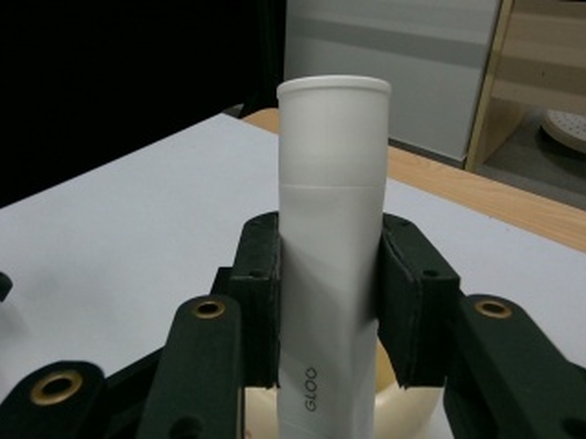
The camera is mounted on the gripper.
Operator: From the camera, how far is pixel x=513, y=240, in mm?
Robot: Around 349 mm
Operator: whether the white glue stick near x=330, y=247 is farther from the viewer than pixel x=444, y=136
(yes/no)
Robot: No
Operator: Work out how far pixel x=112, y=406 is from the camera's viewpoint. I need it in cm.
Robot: Around 6.2 cm
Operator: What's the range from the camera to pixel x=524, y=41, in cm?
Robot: Around 118.4 cm
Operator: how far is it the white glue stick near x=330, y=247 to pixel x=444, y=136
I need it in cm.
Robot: Around 152.8 cm
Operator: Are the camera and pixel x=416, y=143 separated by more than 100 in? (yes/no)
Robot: No
